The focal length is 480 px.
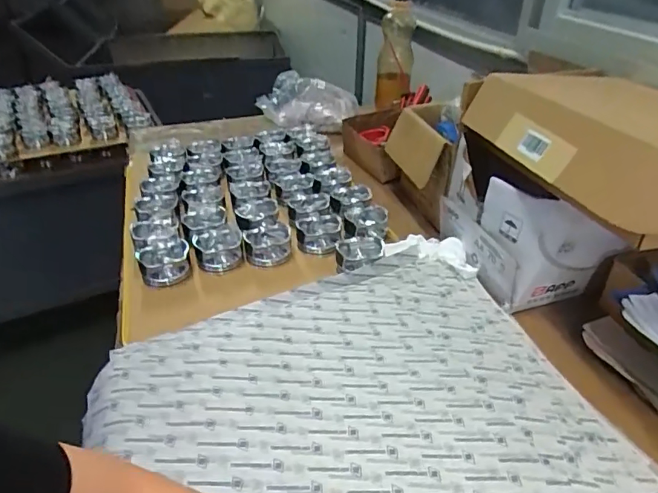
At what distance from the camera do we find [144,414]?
577 millimetres

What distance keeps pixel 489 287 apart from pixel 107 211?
1240 millimetres

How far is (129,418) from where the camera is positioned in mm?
574

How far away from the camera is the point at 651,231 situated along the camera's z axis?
48.0 cm

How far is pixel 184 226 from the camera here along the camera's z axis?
871 mm

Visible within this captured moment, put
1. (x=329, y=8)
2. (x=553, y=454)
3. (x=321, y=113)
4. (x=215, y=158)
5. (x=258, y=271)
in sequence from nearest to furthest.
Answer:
(x=553, y=454)
(x=258, y=271)
(x=215, y=158)
(x=321, y=113)
(x=329, y=8)

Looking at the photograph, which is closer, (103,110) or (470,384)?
(470,384)

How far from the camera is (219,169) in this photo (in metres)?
1.083

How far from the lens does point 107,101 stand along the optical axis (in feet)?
5.691

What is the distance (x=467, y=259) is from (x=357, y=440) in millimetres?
396

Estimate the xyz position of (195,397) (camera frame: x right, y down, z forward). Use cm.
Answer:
(-16.7, 19.0, 59.7)

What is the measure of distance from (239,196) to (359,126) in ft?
1.372

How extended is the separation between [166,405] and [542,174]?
0.550 m

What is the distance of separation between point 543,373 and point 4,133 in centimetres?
162.6

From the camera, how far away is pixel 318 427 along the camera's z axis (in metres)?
0.562

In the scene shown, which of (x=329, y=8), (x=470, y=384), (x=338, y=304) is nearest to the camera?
(x=470, y=384)

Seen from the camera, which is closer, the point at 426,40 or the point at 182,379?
the point at 182,379

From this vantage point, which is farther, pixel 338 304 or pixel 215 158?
pixel 215 158

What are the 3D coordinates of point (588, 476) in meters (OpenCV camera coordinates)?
(0.280, 0.248, 0.512)

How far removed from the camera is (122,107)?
167.0cm

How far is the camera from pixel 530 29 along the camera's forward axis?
40.11 inches

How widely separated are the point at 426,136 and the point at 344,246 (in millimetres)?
266

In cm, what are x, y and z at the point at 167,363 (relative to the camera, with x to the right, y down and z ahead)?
(-21.6, 15.7, 63.8)
